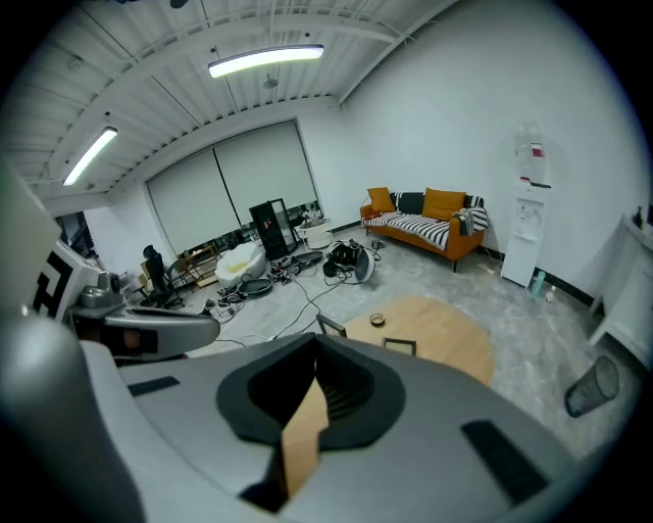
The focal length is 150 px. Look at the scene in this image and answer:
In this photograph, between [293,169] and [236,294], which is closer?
[236,294]

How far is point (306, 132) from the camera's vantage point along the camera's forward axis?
94.93 inches

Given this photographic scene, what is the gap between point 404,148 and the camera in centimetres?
173.8

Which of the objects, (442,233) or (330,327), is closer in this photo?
(330,327)

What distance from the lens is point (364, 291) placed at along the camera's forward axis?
1420mm

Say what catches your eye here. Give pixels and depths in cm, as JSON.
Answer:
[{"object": "table", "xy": [440, 332], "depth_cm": 42.7}]

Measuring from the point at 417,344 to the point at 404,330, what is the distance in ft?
0.24

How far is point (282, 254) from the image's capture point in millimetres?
2762

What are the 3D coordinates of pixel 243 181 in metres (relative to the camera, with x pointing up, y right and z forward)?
(1.577, -1.492, 2.620)

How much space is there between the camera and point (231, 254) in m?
2.56

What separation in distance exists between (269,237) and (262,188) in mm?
1029

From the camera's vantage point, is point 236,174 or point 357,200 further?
point 357,200

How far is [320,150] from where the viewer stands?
8.535ft

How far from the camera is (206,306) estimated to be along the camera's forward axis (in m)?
1.77

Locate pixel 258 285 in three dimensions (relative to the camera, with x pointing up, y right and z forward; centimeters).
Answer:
(-30.0, -79.9, 191.5)

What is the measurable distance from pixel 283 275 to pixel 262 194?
186.6 centimetres

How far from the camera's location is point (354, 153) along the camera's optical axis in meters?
2.71

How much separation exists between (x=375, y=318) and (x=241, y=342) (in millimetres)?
1231
